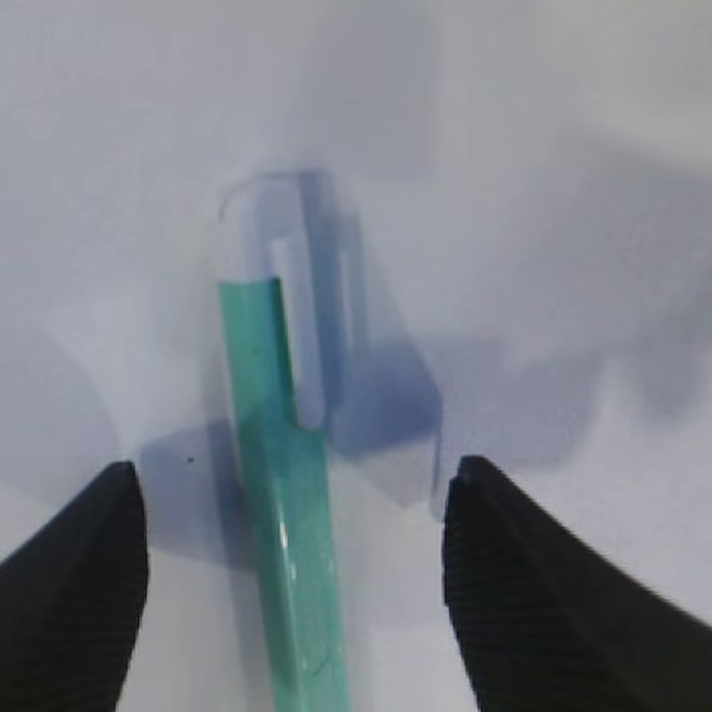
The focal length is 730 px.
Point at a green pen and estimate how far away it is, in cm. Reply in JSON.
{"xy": [264, 281], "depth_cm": 10.2}
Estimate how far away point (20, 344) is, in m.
0.114
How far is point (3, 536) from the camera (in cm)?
12.6
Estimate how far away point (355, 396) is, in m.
0.121
